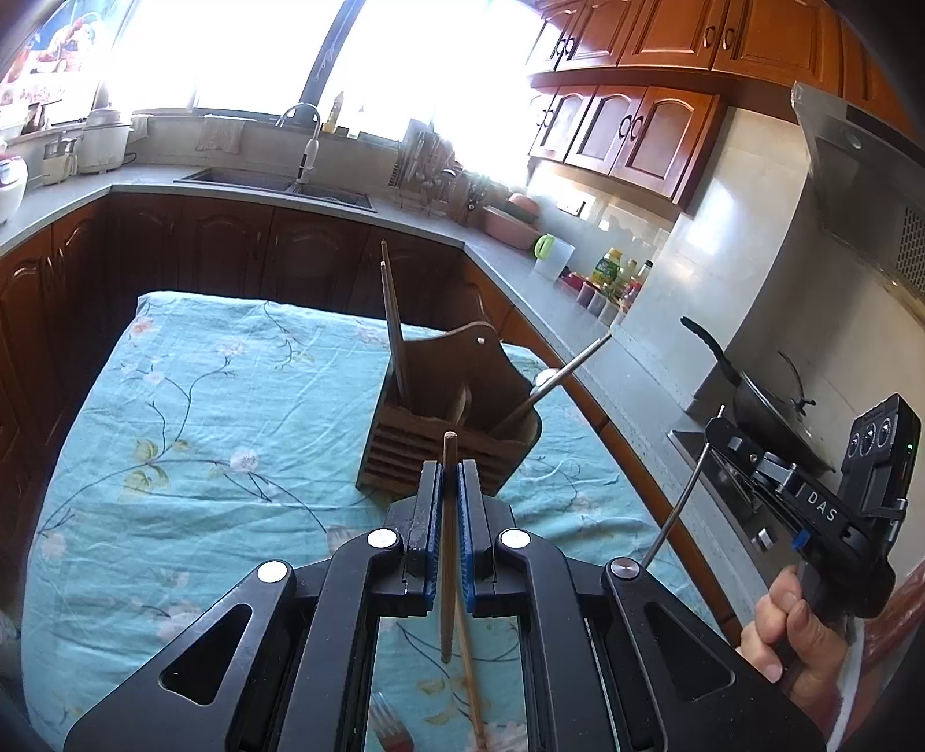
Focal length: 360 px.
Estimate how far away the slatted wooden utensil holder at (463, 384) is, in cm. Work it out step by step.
Actual size ≈ 14.5 cm
Opposite edges: (379, 394), (541, 430)
Size in the image = √((541 − 379)² + (430 − 394)²) = 166 px
Depth = focal length × actual size / size in the image = 360 × 14.5 / 166 = 31.4 cm
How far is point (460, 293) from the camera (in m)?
1.26
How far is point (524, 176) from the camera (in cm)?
184.0
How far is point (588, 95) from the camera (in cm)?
102.9
